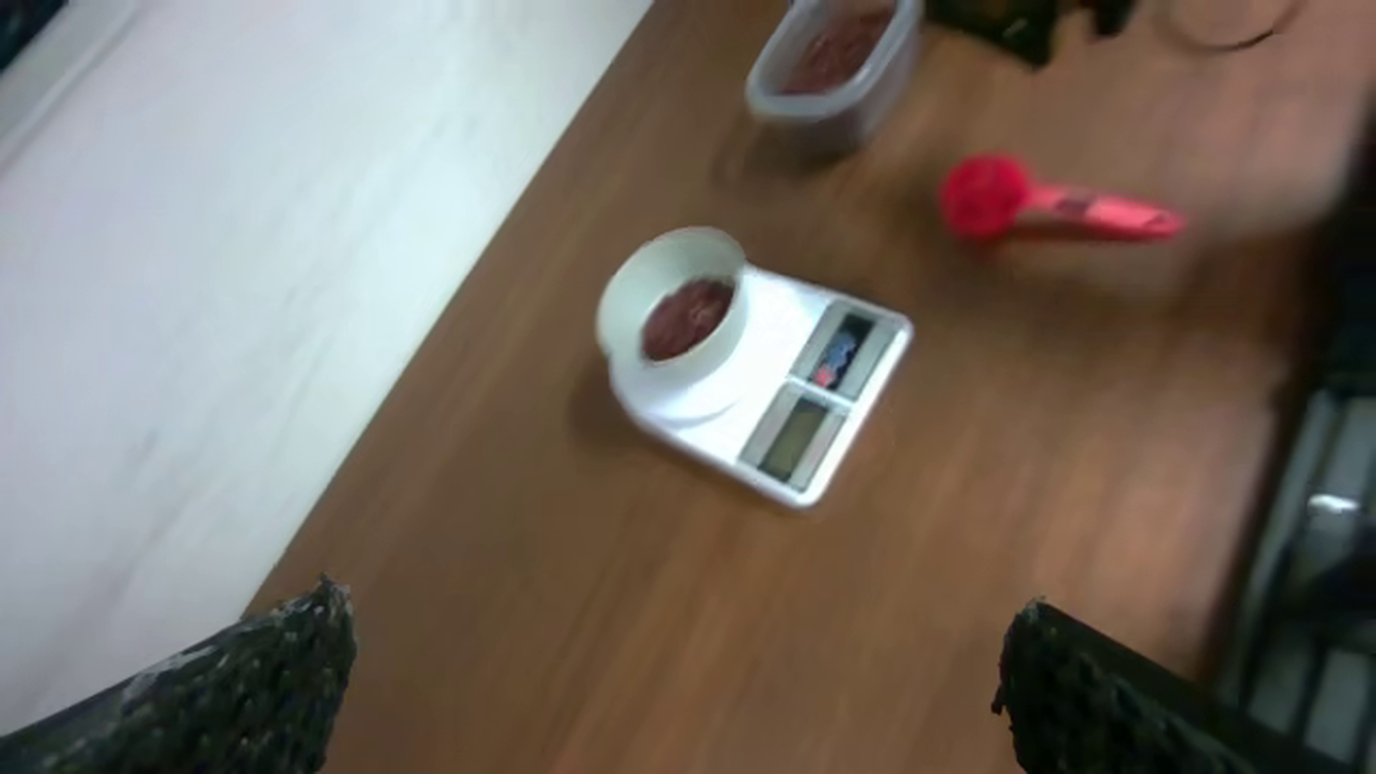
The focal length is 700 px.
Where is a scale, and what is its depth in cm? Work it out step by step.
Location: (766, 418)
Edges: (705, 460), (800, 282)
Span in the image = √((800 − 705)² + (460 − 282)²) = 202 px
Physical span ≈ 15.8 cm
Distance = focal length × physical span / span in the image = 700 × 15.8 / 202 = 54.8 cm
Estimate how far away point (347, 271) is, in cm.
70.7
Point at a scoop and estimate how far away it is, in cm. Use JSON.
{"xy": [992, 192], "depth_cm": 50.1}
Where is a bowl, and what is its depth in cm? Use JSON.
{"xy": [695, 254], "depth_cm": 54.8}
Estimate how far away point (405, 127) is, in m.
0.712
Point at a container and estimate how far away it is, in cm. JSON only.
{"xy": [828, 121], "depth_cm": 57.5}
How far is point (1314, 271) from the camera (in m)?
0.407
